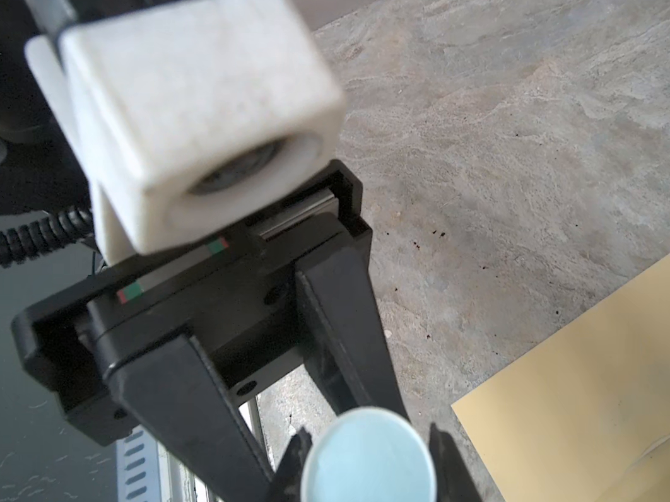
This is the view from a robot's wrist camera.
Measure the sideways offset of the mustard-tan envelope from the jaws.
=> Right 20.1 cm.
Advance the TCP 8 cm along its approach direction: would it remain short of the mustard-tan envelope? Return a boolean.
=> True
